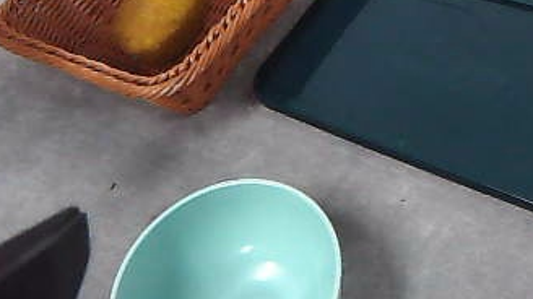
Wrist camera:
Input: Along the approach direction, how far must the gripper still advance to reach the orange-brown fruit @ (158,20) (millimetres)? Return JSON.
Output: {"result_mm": 390}
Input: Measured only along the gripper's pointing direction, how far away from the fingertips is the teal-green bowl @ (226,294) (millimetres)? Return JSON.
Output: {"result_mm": 234}
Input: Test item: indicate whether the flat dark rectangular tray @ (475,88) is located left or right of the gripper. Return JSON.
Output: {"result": "right"}
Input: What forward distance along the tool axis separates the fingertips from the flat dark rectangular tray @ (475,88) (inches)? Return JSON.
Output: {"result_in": 13.5}
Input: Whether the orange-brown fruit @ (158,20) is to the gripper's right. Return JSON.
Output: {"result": false}
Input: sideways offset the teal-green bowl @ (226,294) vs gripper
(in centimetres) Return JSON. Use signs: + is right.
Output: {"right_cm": -7.4}
